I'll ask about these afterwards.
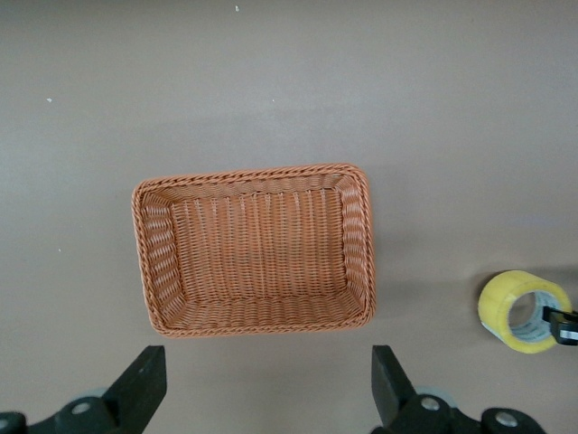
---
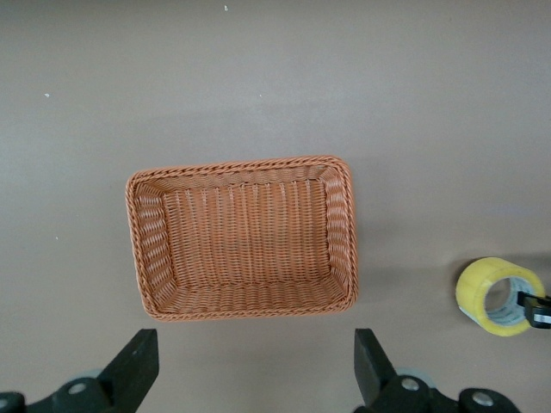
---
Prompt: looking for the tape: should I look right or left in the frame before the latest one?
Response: Right.

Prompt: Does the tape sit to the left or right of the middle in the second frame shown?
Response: Right.

